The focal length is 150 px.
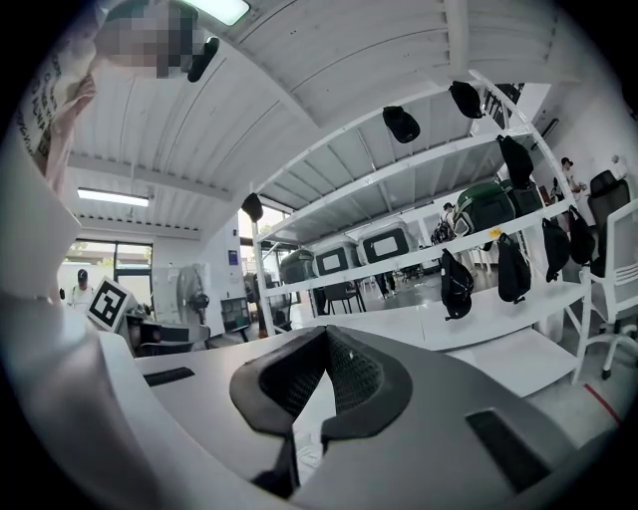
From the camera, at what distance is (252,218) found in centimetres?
110.3

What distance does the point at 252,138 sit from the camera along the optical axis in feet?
5.107

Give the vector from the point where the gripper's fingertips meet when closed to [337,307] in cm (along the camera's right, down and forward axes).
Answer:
(24.0, 99.3, 275.5)

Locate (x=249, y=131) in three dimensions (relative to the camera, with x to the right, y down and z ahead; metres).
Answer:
(-0.937, -1.514, 1.440)

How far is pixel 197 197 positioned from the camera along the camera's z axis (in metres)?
2.232

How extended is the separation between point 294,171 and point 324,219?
447 millimetres

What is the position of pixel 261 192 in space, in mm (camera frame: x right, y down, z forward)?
(-547, -528, 1181)

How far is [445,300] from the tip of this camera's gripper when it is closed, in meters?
0.587

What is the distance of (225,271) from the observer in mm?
3764

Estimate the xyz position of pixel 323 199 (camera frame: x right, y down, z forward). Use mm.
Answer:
(-12, -304, 809)

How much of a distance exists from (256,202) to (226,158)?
1445 millimetres

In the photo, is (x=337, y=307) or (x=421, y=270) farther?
(x=421, y=270)

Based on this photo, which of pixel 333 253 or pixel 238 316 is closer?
pixel 333 253

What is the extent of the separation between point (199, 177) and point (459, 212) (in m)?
3.122

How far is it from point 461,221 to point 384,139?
752mm

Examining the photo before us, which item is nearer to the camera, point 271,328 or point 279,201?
point 271,328

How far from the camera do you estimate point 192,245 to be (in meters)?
3.154

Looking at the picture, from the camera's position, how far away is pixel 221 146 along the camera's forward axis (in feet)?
4.928

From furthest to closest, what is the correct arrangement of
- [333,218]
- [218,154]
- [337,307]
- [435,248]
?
[337,307] → [218,154] → [333,218] → [435,248]

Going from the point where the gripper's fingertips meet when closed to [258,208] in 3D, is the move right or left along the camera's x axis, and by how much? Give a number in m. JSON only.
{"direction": "left", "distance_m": 0.515}

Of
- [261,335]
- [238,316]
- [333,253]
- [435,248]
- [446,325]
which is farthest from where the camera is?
[238,316]

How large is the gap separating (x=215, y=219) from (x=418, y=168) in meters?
3.791

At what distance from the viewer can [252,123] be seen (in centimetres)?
133.8

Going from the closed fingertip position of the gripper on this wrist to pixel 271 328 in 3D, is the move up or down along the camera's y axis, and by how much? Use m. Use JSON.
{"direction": "down", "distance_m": 0.491}

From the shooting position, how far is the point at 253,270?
14.923 ft

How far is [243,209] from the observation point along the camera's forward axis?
1086 mm

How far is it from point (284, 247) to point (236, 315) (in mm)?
3061
